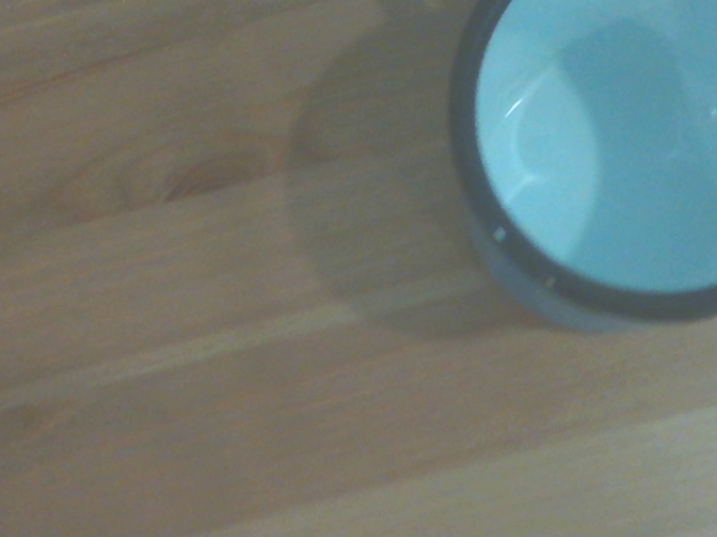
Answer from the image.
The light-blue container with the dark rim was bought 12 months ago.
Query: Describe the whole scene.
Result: A round container with a glossy light-blue inside and a dark rim sits at the upper right, partly cut off by the edge of the photo. It rests on a wooden surface with visible grain and a knot, and casts a soft shadow to its left. The image is somewhat blurry.
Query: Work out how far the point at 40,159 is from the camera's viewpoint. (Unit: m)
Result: 0.320 m
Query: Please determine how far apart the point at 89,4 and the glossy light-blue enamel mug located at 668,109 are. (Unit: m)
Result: 0.171 m
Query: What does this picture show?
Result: It shows a light-blue, dark-rimmed cup or bowl on a wooden surface, seen from above.
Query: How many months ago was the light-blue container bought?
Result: It was bought 12 months ago.
